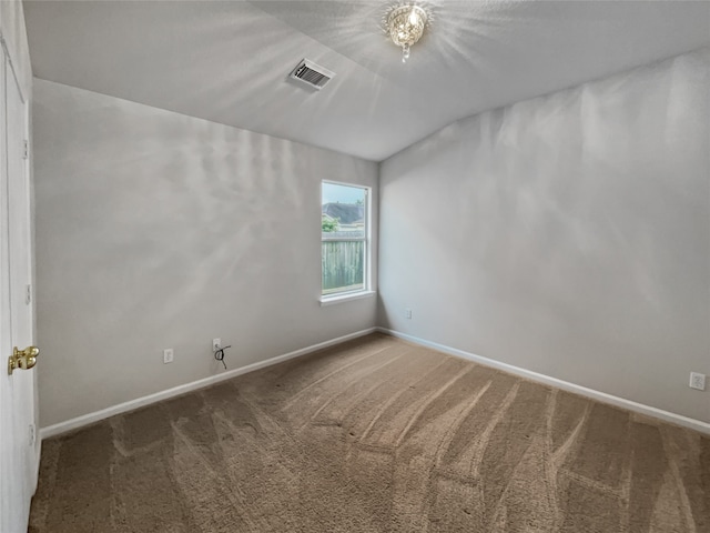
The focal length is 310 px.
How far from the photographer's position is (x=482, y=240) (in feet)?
10.9

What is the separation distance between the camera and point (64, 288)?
2125 millimetres

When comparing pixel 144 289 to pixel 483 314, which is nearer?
pixel 144 289

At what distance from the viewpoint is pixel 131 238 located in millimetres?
2363

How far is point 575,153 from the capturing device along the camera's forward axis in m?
2.70

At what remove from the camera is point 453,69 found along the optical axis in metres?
2.49

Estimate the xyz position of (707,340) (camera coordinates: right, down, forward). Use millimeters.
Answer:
(2511, 526, 2217)

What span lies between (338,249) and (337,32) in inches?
92.8

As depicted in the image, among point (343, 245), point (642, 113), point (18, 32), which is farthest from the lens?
point (343, 245)

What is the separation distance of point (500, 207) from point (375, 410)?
2299 mm

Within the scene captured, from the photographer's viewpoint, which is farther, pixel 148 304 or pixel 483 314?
pixel 483 314

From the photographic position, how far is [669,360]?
7.70 feet

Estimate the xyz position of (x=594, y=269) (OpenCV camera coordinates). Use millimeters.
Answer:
(2029, 24, 2639)

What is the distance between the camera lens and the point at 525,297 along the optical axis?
3.05 meters

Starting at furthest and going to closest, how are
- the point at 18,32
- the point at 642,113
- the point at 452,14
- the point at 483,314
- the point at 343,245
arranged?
the point at 343,245 > the point at 483,314 > the point at 642,113 > the point at 452,14 > the point at 18,32

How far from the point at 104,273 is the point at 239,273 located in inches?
39.6

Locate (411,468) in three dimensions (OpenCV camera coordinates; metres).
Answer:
(0.34, 1.21, 1.87)

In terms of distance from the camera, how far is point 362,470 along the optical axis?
6.05 ft

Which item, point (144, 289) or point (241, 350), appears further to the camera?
point (241, 350)

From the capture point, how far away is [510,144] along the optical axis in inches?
121

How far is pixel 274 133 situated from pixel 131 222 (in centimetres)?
152

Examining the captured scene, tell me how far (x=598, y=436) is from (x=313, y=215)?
3142 mm

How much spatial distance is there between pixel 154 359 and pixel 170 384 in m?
0.27
